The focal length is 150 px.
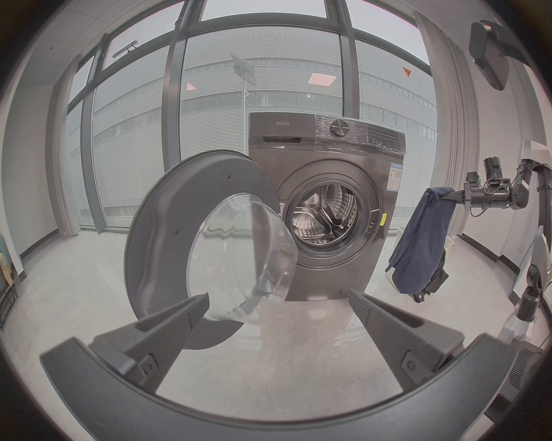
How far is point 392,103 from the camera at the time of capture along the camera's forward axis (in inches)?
35.31

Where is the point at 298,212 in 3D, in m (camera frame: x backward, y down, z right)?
(-0.833, -0.042, 0.130)

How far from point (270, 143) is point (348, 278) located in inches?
26.57

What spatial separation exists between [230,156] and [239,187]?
0.199ft

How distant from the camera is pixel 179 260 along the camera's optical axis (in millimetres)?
183

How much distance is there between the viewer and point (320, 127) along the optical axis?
41.9 cm

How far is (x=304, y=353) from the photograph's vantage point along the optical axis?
0.468m

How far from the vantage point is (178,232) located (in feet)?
0.578

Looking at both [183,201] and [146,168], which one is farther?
[146,168]

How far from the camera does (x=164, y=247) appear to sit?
0.161 meters

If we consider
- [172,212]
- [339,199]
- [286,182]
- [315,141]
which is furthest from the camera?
[339,199]

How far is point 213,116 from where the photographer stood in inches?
40.48

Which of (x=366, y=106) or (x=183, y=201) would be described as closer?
(x=183, y=201)

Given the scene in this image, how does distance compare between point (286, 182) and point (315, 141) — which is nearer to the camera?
point (315, 141)

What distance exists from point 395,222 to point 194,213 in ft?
6.363

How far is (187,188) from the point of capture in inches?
7.09

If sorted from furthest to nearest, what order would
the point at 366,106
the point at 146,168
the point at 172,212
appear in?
the point at 146,168, the point at 366,106, the point at 172,212

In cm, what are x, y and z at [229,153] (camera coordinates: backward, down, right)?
(-25.7, -12.4, -8.4)

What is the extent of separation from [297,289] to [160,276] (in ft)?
2.083

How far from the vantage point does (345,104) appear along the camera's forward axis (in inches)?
37.36

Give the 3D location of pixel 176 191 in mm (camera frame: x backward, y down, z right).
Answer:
(-167, -36, -126)

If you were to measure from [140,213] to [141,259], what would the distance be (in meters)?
0.059

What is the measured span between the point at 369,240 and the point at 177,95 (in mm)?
1724
